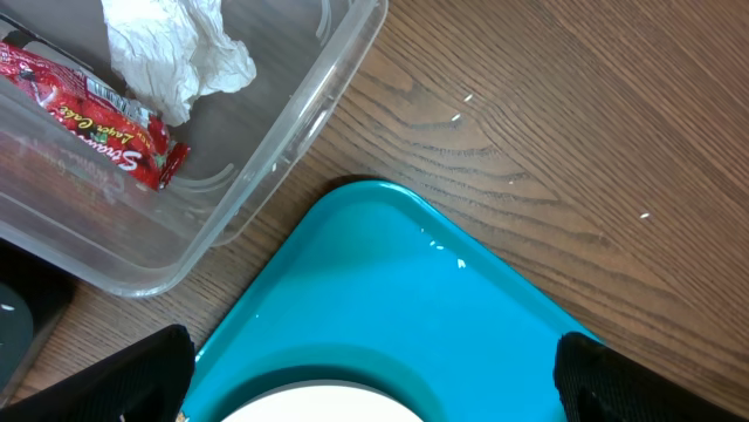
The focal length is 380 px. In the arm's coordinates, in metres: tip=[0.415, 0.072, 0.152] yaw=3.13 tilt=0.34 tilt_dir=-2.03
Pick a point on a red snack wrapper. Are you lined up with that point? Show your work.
Red snack wrapper: at (108, 118)
Where the gripper would land: (337, 229)
Gap right in the picture: about -0.119 m
Gap up in the picture: about 0.064 m
Picture right, in the arm's axes = (cos(yaw), sin(yaw)) = (cos(3.13), sin(3.13)) = (-1.000, 0.012)
Picture up, in the arm's axes = (-sin(yaw), cos(yaw)) = (-0.012, -1.000)
Move = gap right * picture right + gap up * picture up = -0.119 * (-1.000, 0.012) + 0.064 * (-0.012, -1.000) = (0.118, -0.065) m
Goal = tip + move = (0.415, 0.072) + (0.118, -0.065) = (0.533, 0.007) m
Distance to move = sqrt(0.118^2 + (-0.065)^2) = 0.135 m
Lined up (within 0.02 m)? 0.135 >= 0.02, so no
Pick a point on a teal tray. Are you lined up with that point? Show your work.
Teal tray: at (383, 305)
Where the gripper would land: (337, 229)
Gap right in the picture: about 0.031 m
Gap up in the picture: about -0.055 m
Picture right, in the arm's axes = (cos(yaw), sin(yaw)) = (cos(3.13), sin(3.13)) = (-1.000, 0.012)
Picture up, in the arm's axes = (-sin(yaw), cos(yaw)) = (-0.012, -1.000)
Move = gap right * picture right + gap up * picture up = 0.031 * (-1.000, 0.012) + (-0.055) * (-0.012, -1.000) = (-0.030, 0.055) m
Goal = tip + move = (0.415, 0.072) + (-0.030, 0.055) = (0.385, 0.127) m
Distance to move = sqrt((-0.030)^2 + 0.055^2) = 0.063 m
Lined up (within 0.02 m)? 0.063 >= 0.02, so no
